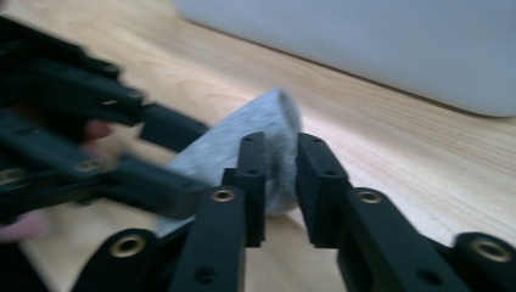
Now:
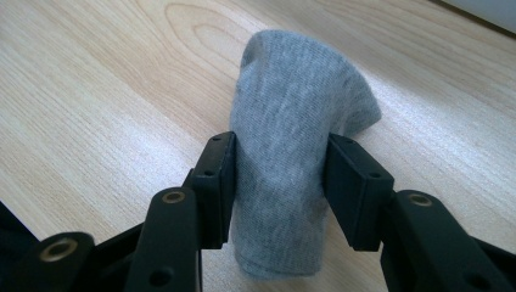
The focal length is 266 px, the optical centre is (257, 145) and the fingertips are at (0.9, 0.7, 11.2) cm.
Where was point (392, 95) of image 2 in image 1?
[386, 151]
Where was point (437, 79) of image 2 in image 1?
[418, 140]
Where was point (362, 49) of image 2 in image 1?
[357, 121]
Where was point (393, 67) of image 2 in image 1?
[383, 132]
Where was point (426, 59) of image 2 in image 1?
[406, 126]
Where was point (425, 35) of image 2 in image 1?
[401, 112]
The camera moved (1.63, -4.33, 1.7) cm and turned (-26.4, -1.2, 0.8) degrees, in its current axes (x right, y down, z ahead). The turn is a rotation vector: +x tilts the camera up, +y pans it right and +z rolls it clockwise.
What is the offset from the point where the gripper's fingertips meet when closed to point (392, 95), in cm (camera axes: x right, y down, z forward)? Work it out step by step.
In image 1: (386, 151)
Lens distortion: small
With the camera's turn undone = (386, 151) rotated by (26.4, 1.2, -0.8) degrees = (406, 17)
Parallax in y = 17 − 95 = -78 px
Pixels from centre = 17 − 145 = -128 px
Depth = (focal length × move down − pixels from centre × move ahead) ÷ parallax = (266 × (-4.33) − (-128) × 1.7) ÷ (-78) = (-1151.78 − (-217.6)) ÷ (-78) = -934.18 ÷ (-78) = 12.0 cm
Right of the camera = (x − centre x) × depth ÷ focal length = (392 − 257) × 12.0 ÷ 266 = 6.1 cm
Down from the camera = (y − centre y) × depth ÷ focal length = (95 − 145) × 12.0 ÷ 266 = -2.3 cm
From the fingertips = (right, down, depth) − fingertips = (6.1, -2.3, 12.0) − (0.9, 0.7, 11.2) = (5.2, -3.0, 0.8) cm
Between the fingers? no
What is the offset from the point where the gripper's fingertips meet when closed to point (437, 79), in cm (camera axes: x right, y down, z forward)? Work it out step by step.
In image 1: (418, 140)
Lens distortion: small
With the camera's turn undone = (418, 140) rotated by (26.4, 1.2, -0.8) degrees = (446, 3)
Parallax in y = 3 − 79 = -76 px
Pixels from centre = 3 − 145 = -142 px
Depth = (focal length × move down − pixels from centre × move ahead) ÷ parallax = (266 × (-4.33) − (-142) × 1.7) ÷ (-76) = (-1151.78 − (-241.4)) ÷ (-76) = -910.38 ÷ (-76) = 12.0 cm
Right of the camera = (x − centre x) × depth ÷ focal length = (437 − 257) × 12.0 ÷ 266 = 8.1 cm
Down from the camera = (y − centre y) × depth ÷ focal length = (79 − 145) × 12.0 ÷ 266 = -3.0 cm
From the fingertips = (right, down, depth) − fingertips = (8.1, -3.0, 12.0) − (0.9, 0.7, 11.2) = (7.2, -3.7, 0.8) cm
Between the fingers? no
